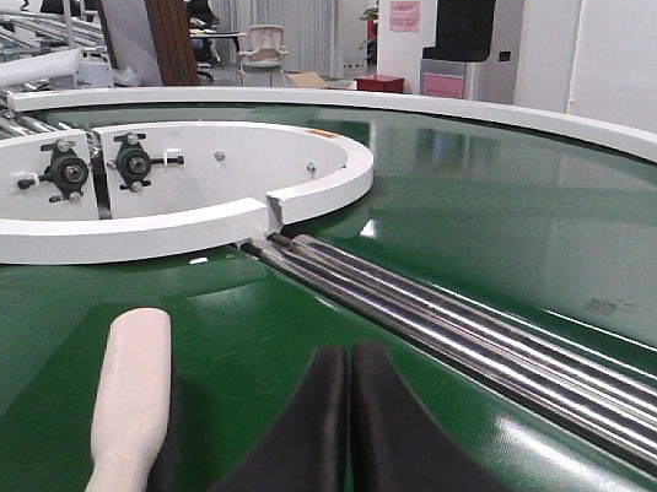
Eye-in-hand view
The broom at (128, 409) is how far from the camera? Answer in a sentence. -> The camera is 31.2 centimetres from the broom at (128, 409).
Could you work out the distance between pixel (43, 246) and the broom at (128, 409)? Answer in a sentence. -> They're about 35.2 centimetres apart.
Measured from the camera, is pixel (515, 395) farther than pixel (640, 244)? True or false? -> false
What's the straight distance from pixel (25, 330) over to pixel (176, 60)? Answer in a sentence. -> I'd say 173.0 centimetres.
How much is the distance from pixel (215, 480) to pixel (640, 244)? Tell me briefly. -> Just about 55.4 centimetres.
